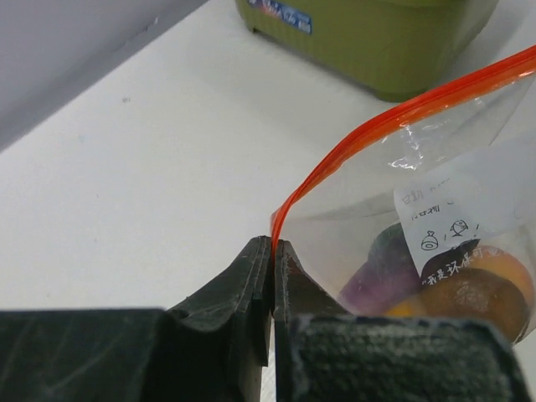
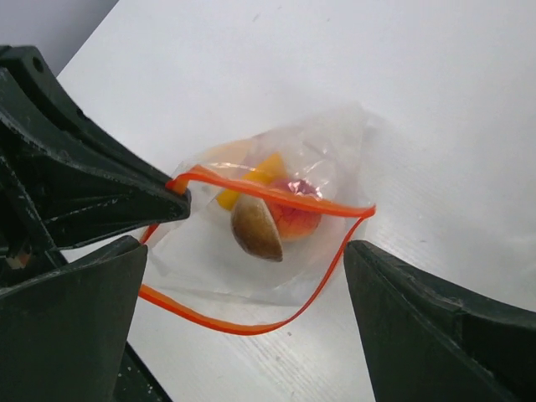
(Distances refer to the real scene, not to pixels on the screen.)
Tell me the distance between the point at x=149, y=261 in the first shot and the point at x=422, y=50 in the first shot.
The actual distance between the point at x=149, y=261 in the first shot and the point at x=422, y=50 in the first shot is close to 39.0 cm.

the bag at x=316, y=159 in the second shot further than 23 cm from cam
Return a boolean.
true

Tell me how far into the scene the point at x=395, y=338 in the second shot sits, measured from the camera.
The distance from the camera to the point at x=395, y=338 in the second shot is 10.0 cm.

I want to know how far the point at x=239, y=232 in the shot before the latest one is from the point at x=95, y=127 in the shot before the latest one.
The distance from the point at x=239, y=232 in the shot before the latest one to the point at x=95, y=127 in the shot before the latest one is 27.9 cm.

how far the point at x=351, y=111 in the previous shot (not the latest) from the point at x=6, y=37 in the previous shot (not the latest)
The point at x=6, y=37 in the previous shot (not the latest) lies at a distance from the point at x=351, y=111 in the previous shot (not the latest) of about 47.2 cm.

